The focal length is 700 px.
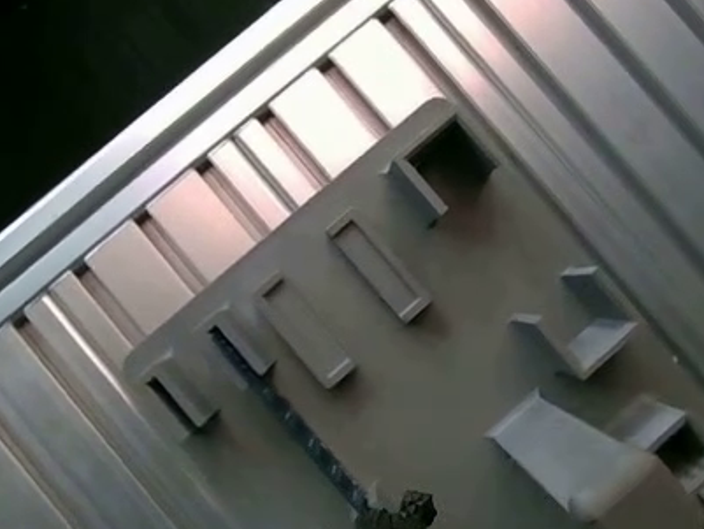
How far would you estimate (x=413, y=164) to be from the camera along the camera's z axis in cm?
32.6

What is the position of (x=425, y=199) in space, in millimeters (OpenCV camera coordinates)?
(32, -28, 304)

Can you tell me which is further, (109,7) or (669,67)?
(109,7)

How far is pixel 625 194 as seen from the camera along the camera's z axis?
0.347 metres

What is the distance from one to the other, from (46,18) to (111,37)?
121 millimetres

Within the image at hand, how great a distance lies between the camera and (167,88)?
1.176 meters

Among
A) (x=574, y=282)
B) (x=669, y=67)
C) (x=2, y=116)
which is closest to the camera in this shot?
(x=574, y=282)

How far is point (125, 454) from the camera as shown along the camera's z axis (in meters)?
0.340

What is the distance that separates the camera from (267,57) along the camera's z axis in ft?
1.150

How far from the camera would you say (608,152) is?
0.348 meters

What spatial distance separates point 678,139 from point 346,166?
0.547 feet

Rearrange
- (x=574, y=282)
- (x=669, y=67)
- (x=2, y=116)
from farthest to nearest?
(x=2, y=116), (x=669, y=67), (x=574, y=282)

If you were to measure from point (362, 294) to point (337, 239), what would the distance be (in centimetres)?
2.9

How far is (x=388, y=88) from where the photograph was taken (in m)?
0.347

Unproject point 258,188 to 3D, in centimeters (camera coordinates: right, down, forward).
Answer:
(-4.6, -3.8, 34.5)

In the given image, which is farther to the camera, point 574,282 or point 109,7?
point 109,7

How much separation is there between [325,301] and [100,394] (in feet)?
0.394

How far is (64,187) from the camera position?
343 mm

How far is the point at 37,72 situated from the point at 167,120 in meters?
0.981

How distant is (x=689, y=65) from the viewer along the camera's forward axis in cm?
34.8

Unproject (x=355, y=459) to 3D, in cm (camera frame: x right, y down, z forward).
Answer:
(0.2, 9.3, 33.5)

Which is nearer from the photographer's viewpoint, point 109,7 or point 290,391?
point 290,391

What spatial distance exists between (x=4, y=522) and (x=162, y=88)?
0.950 meters
